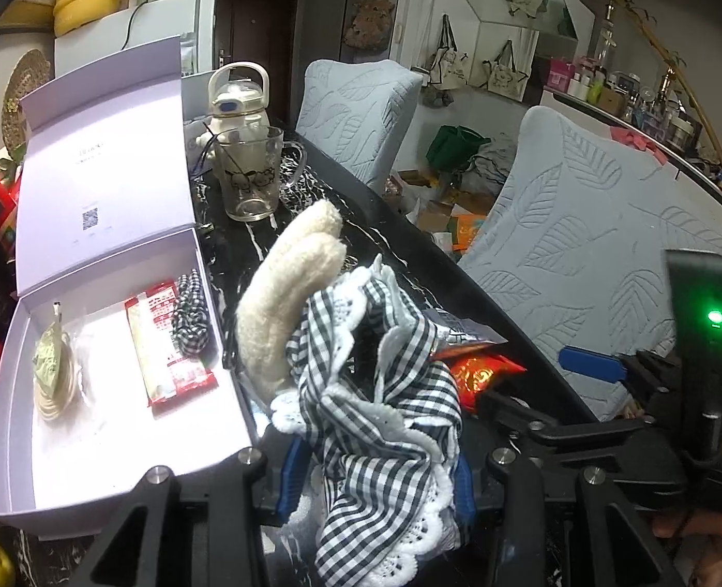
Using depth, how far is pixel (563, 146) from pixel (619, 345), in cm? 33.6
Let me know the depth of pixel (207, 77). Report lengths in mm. 457
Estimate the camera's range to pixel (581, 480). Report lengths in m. 0.057
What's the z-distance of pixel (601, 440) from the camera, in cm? 9.9
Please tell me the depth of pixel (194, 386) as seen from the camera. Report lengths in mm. 201
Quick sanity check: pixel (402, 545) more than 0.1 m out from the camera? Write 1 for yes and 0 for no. 0
